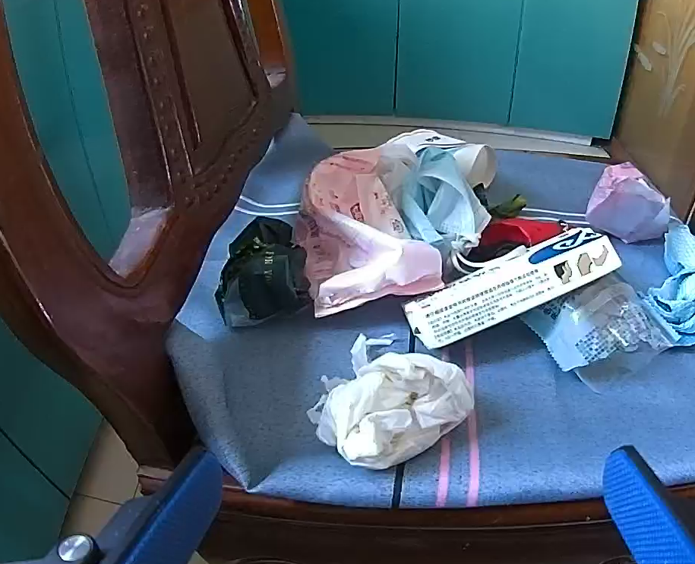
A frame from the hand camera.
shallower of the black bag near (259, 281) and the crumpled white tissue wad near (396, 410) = the crumpled white tissue wad
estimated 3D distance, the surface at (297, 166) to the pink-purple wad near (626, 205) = 12.4 inches
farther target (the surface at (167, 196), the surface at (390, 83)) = the surface at (390, 83)
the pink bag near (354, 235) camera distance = 11.4 inches
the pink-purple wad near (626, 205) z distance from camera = 13.0 inches
